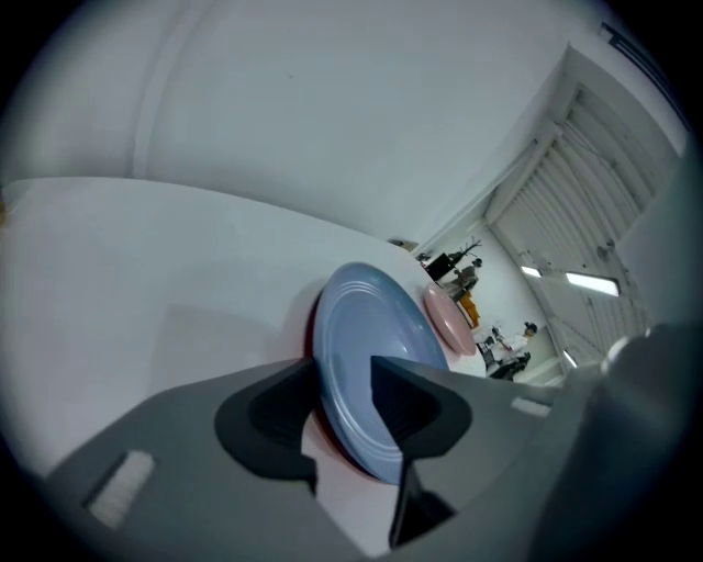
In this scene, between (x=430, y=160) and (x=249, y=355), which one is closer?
(x=249, y=355)

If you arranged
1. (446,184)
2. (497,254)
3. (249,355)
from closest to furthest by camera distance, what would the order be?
(249,355) < (446,184) < (497,254)

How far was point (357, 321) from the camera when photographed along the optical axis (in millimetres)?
182

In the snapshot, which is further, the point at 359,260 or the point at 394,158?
the point at 394,158

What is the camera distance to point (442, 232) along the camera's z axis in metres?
1.60

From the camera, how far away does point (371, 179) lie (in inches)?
18.52

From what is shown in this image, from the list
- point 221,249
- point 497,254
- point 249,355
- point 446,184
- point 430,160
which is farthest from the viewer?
point 497,254

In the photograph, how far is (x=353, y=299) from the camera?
0.635 feet

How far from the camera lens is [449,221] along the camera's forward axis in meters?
1.50

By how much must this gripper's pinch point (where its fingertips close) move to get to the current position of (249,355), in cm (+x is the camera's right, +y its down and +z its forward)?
(-9.3, 1.3, 1.4)

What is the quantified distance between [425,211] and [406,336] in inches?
37.50

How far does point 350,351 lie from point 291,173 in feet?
1.22

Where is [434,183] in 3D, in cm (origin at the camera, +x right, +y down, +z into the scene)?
(41.2, -45.6, 68.3)

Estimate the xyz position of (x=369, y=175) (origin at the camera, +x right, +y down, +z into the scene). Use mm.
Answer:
(63, -311, 448)

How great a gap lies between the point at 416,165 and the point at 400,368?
0.66m

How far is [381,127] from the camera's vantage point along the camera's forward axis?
0.32 m

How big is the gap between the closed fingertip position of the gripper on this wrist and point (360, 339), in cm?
6.1

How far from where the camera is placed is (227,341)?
118mm

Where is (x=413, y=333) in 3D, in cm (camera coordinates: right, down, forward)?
(9.6, 8.1, 22.9)

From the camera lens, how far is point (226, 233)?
188mm

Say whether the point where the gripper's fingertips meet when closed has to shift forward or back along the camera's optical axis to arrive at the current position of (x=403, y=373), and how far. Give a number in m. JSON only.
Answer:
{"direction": "back", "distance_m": 0.039}

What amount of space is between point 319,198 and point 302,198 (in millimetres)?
52

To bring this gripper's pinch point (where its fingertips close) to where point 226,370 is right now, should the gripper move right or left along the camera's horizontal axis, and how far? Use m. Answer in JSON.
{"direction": "left", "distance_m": 0.104}

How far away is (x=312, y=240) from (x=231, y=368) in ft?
0.80

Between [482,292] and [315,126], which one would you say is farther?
[482,292]

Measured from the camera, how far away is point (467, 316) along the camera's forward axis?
473.0 cm

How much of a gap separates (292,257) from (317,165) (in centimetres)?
25.1
